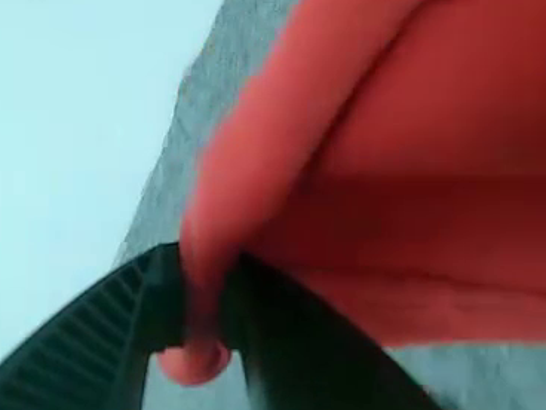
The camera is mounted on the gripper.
Input: Please identify which of the surface at 22,193 and the surface at 468,352 is nearest the camera.
Output: the surface at 468,352
Input: Which one is more distant from the lens: the surface at 263,354 or the surface at 112,190?
Output: the surface at 112,190
Input: I'd like the distance from the camera to the surface at 190,124. Report lengths in m.
Output: 0.496m
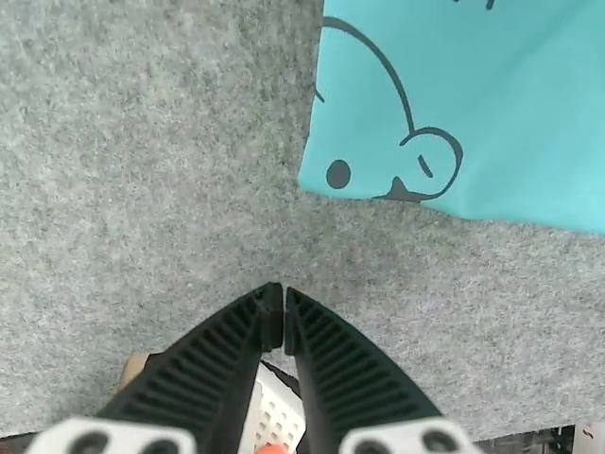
Input: Please identify which of the surface at 569,439 and the surface at 331,425 is nearest the camera.
Output: the surface at 331,425
Input: Which one is more distant from the lens: the surface at 589,438 or the surface at 374,234?
Output: the surface at 589,438
Input: I'd like the distance from the camera to the surface at 484,356. Report lengths in m.
Output: 0.255m
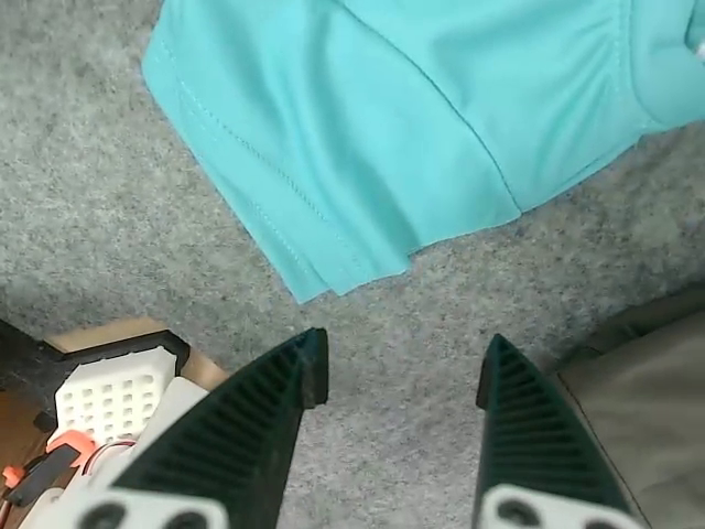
Input: Please identify which of the surface at 158,155 and the surface at 424,373 is nearest the camera.
Output: the surface at 158,155
Input: Which one is more distant from the lens: the surface at 466,290 or the surface at 545,115?
Output: the surface at 466,290
Input: I'd like the distance from the camera to the surface at 690,354. Report lengths in m.
Output: 0.196m
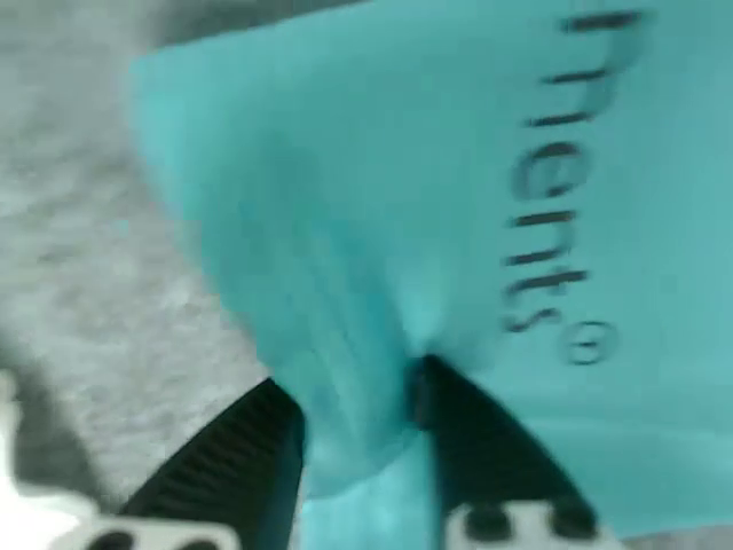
Input: Which one is more distant from the lens: the surface at 17,400 or the surface at 235,500?
Output: the surface at 17,400
Input: I'd like the distance from the camera to the surface at 124,130. Report lengths in m.
Output: 0.082m
